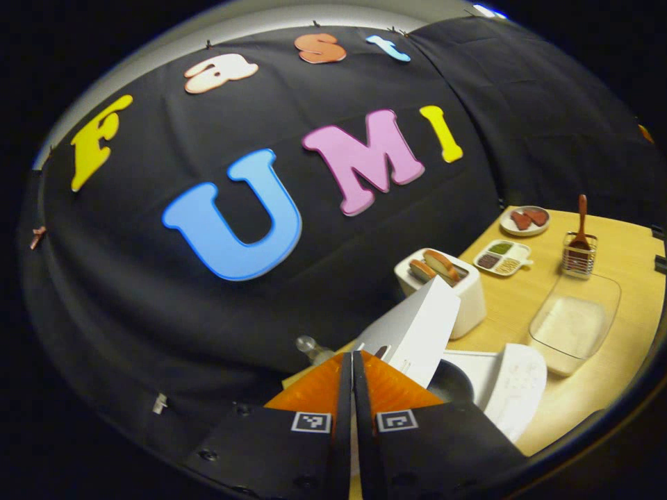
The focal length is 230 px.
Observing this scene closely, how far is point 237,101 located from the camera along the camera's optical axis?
43.1 centimetres

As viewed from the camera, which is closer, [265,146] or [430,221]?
[265,146]

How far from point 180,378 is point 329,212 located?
73.9cm

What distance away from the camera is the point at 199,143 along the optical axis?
1.387 feet

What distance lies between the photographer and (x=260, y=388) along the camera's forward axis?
56.5 cm

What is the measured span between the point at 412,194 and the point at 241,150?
0.53 metres

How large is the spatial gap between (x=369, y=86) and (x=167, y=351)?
1127 mm

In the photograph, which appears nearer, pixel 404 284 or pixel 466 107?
pixel 404 284

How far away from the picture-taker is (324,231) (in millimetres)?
584

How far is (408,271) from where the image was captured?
51.9 cm

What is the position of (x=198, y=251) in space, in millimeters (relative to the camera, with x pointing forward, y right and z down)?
(467, -327, 1)

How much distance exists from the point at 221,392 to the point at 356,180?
33.69 inches

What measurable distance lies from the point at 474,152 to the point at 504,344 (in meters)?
0.91

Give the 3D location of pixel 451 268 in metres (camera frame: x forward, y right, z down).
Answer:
(0.412, 0.243, 0.043)

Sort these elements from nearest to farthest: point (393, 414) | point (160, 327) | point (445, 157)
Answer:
point (393, 414)
point (160, 327)
point (445, 157)

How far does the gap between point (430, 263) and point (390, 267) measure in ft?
0.72

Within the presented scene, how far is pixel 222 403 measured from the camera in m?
0.51

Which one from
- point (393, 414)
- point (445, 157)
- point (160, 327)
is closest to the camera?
point (393, 414)

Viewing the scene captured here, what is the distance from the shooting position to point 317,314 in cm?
61.1

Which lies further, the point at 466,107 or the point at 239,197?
the point at 466,107

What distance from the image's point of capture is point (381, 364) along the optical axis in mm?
116

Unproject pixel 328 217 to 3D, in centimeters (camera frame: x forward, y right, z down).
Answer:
(58.2, -1.2, -9.7)

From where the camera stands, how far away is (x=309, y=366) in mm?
622
